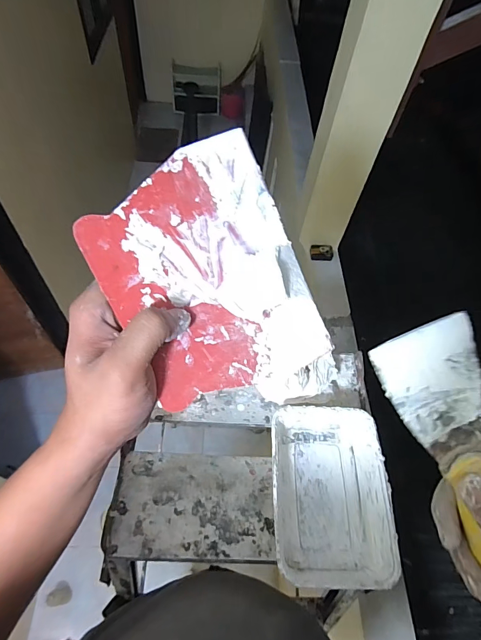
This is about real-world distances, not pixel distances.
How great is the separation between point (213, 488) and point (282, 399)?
131 millimetres

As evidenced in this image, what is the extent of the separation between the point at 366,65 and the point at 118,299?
1.228m

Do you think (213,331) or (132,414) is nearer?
(132,414)

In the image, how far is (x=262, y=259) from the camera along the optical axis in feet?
0.892

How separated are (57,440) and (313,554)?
29.7cm

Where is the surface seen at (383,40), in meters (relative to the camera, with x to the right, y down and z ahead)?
(0.396, -0.771, 1.062)

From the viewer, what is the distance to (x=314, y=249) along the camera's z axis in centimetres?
173.0

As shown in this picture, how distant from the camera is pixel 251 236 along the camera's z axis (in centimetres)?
27.0

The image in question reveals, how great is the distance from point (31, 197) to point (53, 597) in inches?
78.57

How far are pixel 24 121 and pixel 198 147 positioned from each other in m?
2.046

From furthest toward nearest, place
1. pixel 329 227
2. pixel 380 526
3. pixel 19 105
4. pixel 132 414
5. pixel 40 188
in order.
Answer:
pixel 40 188 > pixel 19 105 > pixel 329 227 > pixel 380 526 > pixel 132 414

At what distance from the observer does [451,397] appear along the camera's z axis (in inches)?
9.53

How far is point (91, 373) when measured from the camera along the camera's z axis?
0.735ft

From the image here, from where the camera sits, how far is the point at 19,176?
5.725ft

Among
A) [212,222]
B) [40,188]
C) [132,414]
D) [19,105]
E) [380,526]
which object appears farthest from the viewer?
[40,188]

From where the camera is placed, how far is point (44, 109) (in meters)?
2.052

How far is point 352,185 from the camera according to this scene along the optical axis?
1.453 m

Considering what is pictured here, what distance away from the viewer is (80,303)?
9.37 inches

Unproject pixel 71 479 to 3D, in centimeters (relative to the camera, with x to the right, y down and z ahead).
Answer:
(-11.3, 10.7, 25.9)

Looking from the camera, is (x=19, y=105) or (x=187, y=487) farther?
(x=19, y=105)

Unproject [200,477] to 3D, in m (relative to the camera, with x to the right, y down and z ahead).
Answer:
(-0.046, 0.179, 0.437)

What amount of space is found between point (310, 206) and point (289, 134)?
1135 millimetres

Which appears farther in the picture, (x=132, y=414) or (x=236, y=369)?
(x=236, y=369)
